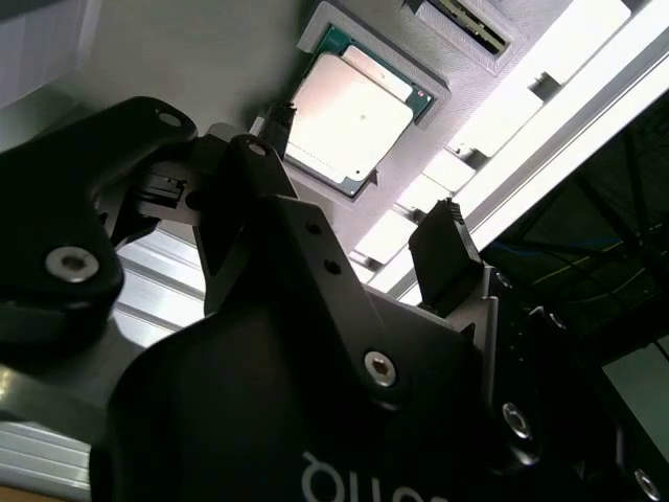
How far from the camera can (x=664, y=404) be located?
3.416 ft

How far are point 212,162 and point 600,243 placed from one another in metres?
1.377

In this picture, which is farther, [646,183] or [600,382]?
[646,183]

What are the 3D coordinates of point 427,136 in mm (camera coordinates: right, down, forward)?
(41, -49, 178)

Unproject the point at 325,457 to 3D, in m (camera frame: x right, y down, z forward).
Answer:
(-0.001, 0.031, 0.061)

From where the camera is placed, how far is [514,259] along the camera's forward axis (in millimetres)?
1270

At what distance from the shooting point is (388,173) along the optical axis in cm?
19.0

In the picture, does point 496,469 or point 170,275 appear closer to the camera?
point 496,469

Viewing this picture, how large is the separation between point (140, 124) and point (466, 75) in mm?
124

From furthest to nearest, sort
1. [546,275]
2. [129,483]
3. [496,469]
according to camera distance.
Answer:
[546,275]
[496,469]
[129,483]

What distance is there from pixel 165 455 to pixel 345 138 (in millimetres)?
136

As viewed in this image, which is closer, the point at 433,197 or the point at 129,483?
the point at 129,483

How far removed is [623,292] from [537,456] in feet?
5.215

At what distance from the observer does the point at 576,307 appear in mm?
1406

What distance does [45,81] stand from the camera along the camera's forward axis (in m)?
0.144

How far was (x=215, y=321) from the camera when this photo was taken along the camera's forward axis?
0.072m

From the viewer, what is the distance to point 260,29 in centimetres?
15.3

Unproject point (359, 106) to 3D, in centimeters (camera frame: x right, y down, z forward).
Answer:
(1.0, -5.4, 15.7)

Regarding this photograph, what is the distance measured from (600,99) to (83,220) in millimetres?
195

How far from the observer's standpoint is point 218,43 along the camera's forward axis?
0.512ft

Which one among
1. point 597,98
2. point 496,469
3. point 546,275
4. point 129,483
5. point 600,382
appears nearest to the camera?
point 129,483

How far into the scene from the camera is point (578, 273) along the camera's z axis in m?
1.303

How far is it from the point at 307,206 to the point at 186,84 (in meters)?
0.103
